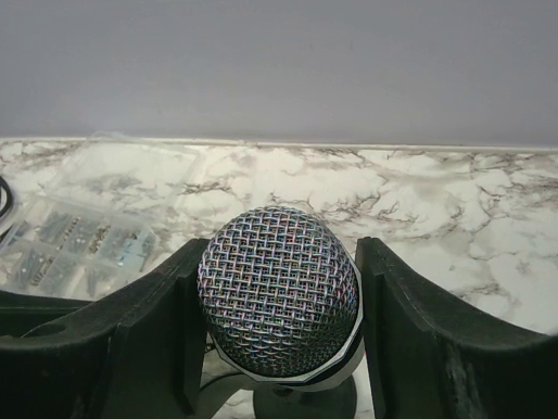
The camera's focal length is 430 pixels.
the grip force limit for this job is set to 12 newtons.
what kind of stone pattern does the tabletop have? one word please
marble

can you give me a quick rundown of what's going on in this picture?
a dark two-fingered gripper is holding a round silver mesh head, like the top of a microphone, over a white veined surface. an open clear plastic case with small compartments sits on the left, with part of a black cable near the edge. behind it all is a plain grey wall.

Distance of the microphone at (278, 293) relative to the spot at (251, 22)? Use mm.
The spot at (251, 22) and the microphone at (278, 293) sit about 417 millimeters from each other.

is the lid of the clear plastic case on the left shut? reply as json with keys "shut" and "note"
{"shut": false, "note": "the lid of the clear case is open, not shut"}

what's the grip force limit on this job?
the grip force limit is 12 newtons.

